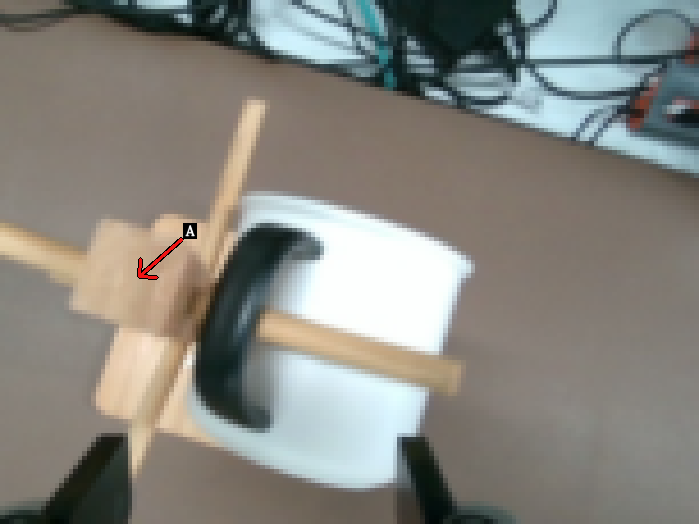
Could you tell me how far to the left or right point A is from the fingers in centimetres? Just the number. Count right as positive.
-3.2
